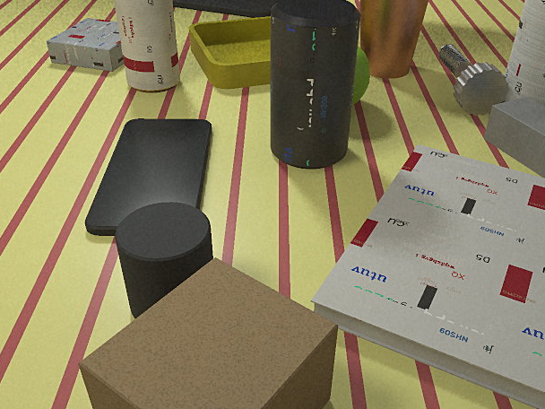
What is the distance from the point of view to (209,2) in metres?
0.774

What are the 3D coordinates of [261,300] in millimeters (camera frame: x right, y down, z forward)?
(-5, 45, 261)

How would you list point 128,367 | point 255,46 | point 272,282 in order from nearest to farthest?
1. point 128,367
2. point 272,282
3. point 255,46

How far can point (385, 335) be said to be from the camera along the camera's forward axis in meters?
0.307

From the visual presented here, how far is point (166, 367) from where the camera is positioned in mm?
231

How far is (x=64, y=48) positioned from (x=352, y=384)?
486mm

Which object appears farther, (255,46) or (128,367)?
(255,46)

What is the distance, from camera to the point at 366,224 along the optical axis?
0.376m

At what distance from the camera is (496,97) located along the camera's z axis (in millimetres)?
525

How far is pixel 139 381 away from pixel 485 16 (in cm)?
73.9

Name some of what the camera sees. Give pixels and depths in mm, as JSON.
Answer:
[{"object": "bolt", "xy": [474, 82], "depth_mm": 514}, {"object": "can", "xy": [312, 78], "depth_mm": 406}]

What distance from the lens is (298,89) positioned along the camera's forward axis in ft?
1.357

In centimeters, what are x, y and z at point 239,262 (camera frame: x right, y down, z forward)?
(-2.1, 3.8, 36.7)

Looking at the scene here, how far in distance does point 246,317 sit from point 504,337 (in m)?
0.146

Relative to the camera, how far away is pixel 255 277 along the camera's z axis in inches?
13.98

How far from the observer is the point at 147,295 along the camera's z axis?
0.995 ft

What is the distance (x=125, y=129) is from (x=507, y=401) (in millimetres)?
364
